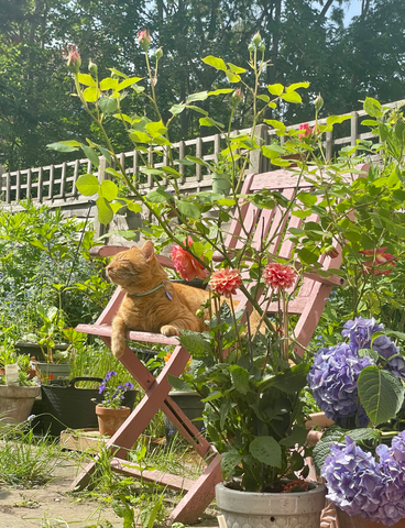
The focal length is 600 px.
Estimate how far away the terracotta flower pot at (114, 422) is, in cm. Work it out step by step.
Opposite edges: (95, 412), (130, 412)
True size: about 16.2 cm
Apparent size = 130 - 95 = 35 px
Distance from the camera = focal length * true size / apparent size = 600 * 16.2 / 35 = 277.7 cm
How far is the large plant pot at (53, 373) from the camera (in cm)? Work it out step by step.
Opposite edges: (37, 373), (69, 373)
True size: about 19.8 cm
Apparent size = 69 - 37 = 32 px
Distance from the camera = focal length * true size / apparent size = 600 * 19.8 / 32 = 371.2 cm
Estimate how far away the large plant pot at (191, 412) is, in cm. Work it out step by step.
Opposite edges: (171, 391), (171, 440)
True size: about 23.7 cm
Apparent size = 440 - 391 = 49 px
Distance from the camera = focal length * true size / apparent size = 600 * 23.7 / 49 = 290.2 cm
